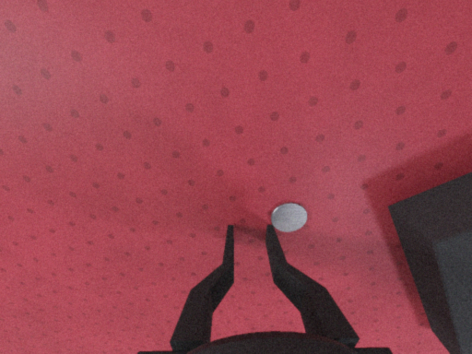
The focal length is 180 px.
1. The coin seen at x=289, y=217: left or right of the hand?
Right.
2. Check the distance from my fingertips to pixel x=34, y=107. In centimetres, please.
13.9 centimetres.
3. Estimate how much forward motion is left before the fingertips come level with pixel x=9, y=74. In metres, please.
0.006 metres.
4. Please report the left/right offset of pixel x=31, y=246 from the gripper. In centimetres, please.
16.7 centimetres left.
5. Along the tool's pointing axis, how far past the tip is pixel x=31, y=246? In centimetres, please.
0.8 centimetres.
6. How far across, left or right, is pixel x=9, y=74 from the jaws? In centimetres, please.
11.7 centimetres left.
